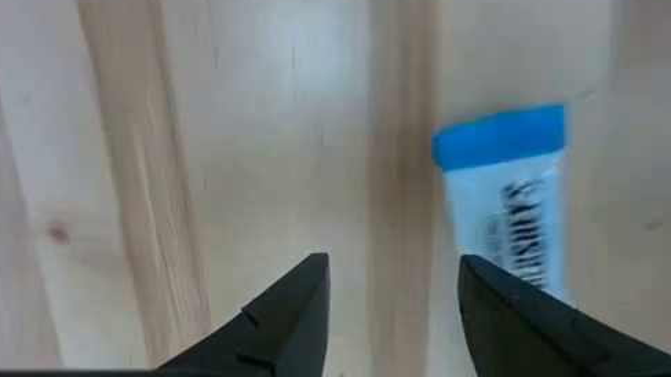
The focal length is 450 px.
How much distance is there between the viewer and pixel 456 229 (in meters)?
0.12

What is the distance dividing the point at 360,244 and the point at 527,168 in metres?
0.05

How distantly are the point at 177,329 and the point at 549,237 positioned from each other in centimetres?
12.0

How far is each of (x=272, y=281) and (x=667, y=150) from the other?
119mm

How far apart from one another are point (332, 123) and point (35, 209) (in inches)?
3.98

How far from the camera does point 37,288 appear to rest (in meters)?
0.16

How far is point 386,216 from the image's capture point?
0.13 metres

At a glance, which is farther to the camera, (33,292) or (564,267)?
(33,292)

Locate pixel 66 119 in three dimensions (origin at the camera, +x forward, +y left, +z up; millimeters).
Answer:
(140, 80, 21)

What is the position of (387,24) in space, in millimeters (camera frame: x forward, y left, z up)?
(119, -14, 43)

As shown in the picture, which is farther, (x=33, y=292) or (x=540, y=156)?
(x=33, y=292)

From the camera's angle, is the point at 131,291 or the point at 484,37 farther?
the point at 131,291

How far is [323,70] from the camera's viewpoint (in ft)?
0.41

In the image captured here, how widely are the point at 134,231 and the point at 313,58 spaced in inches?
3.09

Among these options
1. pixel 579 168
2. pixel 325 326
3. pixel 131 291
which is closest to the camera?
pixel 325 326

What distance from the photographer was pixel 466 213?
0.12 metres

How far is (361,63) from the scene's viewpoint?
0.12m

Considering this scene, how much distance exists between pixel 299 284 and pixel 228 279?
0.211 ft

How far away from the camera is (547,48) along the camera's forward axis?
0.376 ft

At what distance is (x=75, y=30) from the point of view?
0.13 meters

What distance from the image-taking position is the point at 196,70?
13.0 cm

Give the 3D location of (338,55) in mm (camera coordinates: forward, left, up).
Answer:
(123, -1, 36)

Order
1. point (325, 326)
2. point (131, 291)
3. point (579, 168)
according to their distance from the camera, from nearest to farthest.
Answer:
point (325, 326)
point (579, 168)
point (131, 291)
